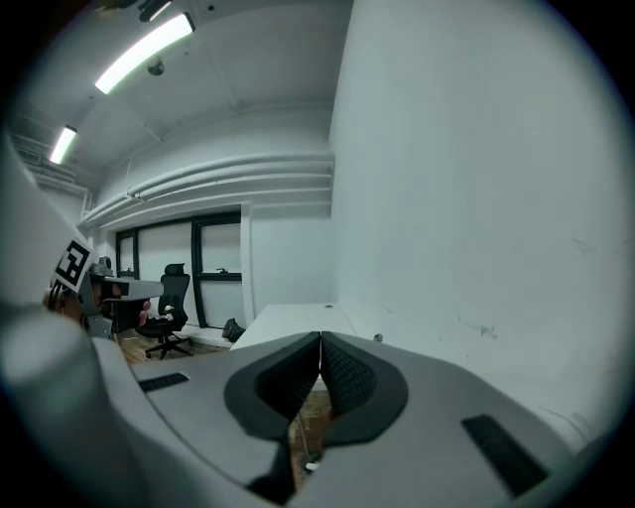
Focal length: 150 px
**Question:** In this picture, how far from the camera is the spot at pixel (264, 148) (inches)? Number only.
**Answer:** 61.0

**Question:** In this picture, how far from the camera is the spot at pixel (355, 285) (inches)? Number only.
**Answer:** 29.5

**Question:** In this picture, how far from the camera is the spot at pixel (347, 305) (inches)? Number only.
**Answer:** 36.2

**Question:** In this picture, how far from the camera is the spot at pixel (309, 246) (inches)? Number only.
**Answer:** 67.3

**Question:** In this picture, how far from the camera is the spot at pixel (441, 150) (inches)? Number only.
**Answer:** 7.3

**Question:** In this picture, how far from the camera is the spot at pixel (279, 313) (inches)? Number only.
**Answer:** 40.8

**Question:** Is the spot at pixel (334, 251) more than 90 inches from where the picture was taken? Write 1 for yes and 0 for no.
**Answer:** 0

